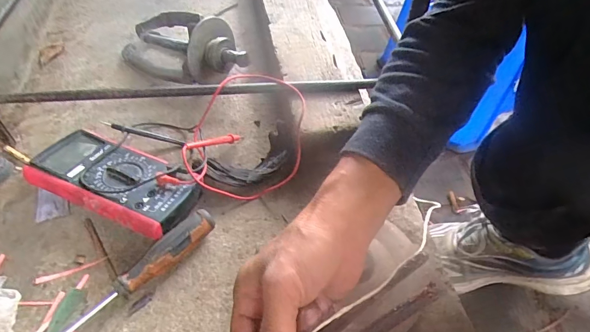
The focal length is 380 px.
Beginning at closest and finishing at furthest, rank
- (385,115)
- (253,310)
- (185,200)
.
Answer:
(253,310) < (385,115) < (185,200)

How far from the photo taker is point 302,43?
1.865 ft

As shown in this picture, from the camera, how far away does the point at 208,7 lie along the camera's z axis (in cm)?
78.0

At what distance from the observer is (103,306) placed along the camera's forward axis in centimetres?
36.3

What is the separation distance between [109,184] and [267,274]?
0.827ft

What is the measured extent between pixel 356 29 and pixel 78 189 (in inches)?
35.33

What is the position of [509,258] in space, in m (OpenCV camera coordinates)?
(0.284, 0.122, 0.505)

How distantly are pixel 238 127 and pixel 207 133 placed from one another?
4.3 centimetres

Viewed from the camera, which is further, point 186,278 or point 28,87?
point 28,87

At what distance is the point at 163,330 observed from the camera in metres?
0.359

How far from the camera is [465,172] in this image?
74.0cm

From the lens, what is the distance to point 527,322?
1.865 feet

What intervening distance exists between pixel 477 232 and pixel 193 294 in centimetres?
37.7

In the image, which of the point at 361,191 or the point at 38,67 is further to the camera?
the point at 38,67

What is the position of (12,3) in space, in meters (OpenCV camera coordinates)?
(-0.422, -0.243, 0.571)

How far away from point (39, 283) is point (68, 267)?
0.093 feet

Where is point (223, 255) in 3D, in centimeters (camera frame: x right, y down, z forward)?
(-7.7, 9.6, 40.9)

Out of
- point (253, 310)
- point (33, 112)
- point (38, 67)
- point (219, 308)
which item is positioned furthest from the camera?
point (38, 67)

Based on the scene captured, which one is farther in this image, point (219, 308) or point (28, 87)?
point (28, 87)

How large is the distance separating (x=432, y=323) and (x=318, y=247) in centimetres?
19.0

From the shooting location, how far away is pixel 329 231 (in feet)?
0.891

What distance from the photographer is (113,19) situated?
29.14 inches

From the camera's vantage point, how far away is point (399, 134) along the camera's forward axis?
1.019 ft
